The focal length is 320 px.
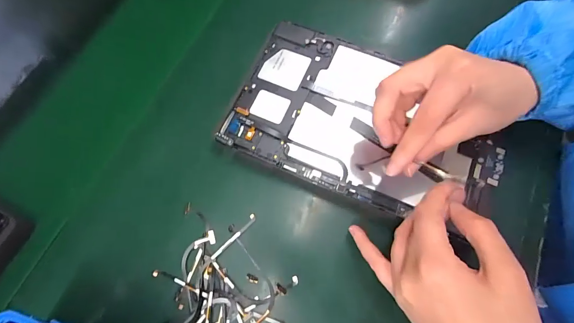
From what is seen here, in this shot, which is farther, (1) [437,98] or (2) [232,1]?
(2) [232,1]

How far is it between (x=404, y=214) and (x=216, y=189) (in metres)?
0.17

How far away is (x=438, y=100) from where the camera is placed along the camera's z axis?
0.21 m

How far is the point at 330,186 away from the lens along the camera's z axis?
0.907 feet

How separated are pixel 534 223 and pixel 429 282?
7.25 inches

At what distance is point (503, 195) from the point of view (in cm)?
32.0

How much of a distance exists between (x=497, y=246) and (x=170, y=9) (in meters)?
0.41

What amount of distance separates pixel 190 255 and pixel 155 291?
40mm

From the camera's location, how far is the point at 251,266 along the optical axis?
0.28 meters

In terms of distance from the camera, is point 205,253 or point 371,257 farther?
point 205,253

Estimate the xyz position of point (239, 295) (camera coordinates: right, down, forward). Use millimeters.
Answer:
(-40, 114, 268)

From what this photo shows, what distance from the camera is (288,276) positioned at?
10.85 inches

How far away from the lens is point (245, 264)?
0.911 ft

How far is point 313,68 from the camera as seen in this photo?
318mm

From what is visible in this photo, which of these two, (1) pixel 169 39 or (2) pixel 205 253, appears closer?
(2) pixel 205 253

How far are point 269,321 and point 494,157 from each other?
242mm

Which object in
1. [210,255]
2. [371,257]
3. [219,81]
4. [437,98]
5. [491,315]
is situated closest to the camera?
[491,315]

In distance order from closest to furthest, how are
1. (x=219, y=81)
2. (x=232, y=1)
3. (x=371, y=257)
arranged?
1. (x=371, y=257)
2. (x=219, y=81)
3. (x=232, y=1)

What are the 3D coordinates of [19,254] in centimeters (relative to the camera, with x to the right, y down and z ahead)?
(-24.0, 8.4, 28.3)

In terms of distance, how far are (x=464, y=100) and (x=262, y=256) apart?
20.1 centimetres

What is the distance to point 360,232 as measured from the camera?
26.7cm

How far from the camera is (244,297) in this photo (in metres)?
0.27

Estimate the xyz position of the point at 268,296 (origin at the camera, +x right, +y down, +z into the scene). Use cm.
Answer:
(-1.5, 11.5, 26.8)
